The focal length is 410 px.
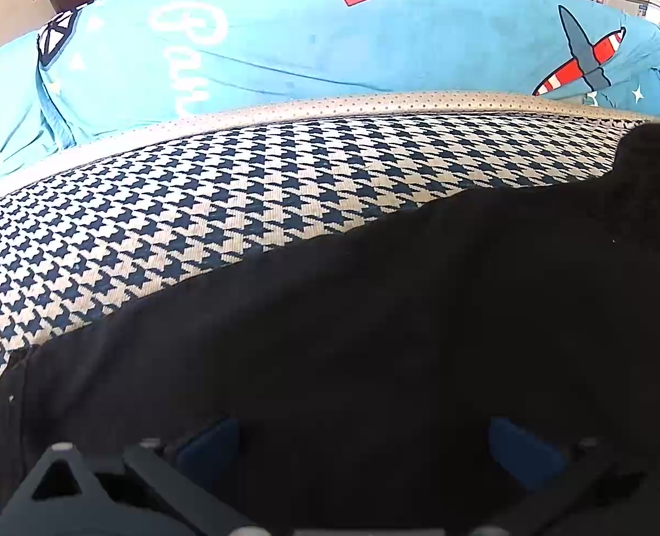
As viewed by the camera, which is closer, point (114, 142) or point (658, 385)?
point (658, 385)

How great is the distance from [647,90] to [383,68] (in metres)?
0.405

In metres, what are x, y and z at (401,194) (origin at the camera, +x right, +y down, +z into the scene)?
(0.047, -0.049, 0.264)

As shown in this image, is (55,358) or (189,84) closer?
(55,358)

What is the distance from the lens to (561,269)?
6.98 inches

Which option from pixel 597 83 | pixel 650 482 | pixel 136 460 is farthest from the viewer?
pixel 597 83

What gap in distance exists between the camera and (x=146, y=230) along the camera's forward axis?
25.2 centimetres

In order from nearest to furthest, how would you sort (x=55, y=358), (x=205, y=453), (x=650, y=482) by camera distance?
(x=650, y=482) < (x=205, y=453) < (x=55, y=358)

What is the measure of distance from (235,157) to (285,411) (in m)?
0.228

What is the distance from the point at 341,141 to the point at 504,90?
0.232m

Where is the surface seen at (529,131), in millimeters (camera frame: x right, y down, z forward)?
(192, -141, 352)

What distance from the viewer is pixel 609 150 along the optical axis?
33.0cm

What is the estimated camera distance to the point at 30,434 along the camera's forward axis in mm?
132

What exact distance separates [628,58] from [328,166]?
0.479 metres

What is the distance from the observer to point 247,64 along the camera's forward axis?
0.370 m

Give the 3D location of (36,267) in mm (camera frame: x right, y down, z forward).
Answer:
(-212, -9, 237)

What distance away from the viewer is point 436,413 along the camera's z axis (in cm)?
14.0

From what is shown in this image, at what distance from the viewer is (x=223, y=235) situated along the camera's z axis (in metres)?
0.242

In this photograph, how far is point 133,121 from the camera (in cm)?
37.1

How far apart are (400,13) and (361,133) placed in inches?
6.53

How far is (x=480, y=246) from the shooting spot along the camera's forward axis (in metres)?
0.189

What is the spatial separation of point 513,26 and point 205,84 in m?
0.346
